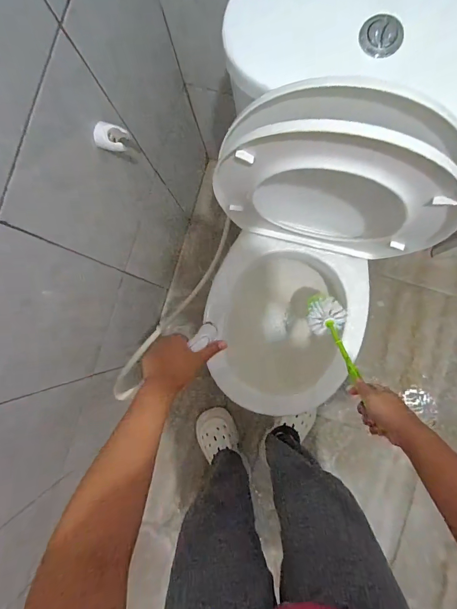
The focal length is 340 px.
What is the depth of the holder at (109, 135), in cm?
54.3
